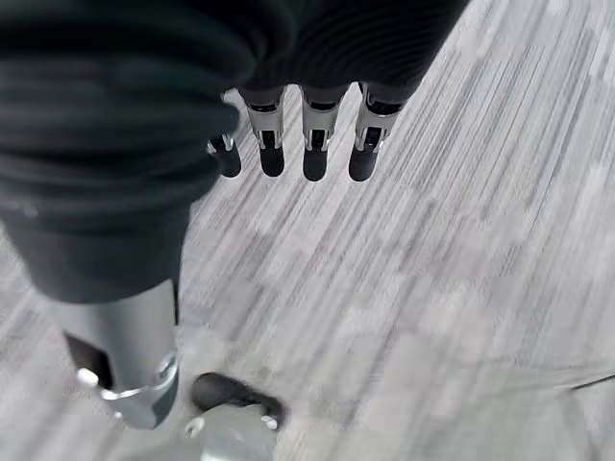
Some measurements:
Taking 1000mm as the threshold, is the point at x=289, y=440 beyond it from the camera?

no

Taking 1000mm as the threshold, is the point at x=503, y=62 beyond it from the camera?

no

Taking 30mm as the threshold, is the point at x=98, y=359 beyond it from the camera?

yes

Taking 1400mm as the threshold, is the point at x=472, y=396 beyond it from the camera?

no

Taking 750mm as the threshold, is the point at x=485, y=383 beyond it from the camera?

no

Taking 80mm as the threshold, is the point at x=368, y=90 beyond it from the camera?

yes

